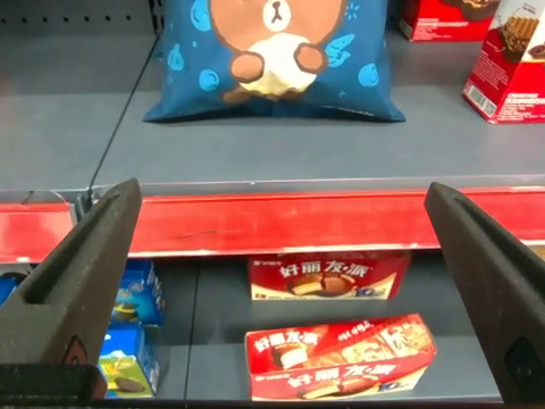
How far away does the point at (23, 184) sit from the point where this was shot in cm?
About 24.3 cm.
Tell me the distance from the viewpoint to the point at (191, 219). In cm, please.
About 24.2 cm.
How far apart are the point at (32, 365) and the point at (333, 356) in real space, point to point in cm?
About 48.0 cm.
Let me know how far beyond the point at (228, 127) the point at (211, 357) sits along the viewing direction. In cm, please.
About 29.8 cm.
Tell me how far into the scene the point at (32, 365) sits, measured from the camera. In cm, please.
About 5.9 cm.
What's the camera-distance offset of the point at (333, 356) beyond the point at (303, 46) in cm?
About 21.6 cm.
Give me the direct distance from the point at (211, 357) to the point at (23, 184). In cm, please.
About 44.9 cm.
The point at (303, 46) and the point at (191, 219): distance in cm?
About 15.2 cm.
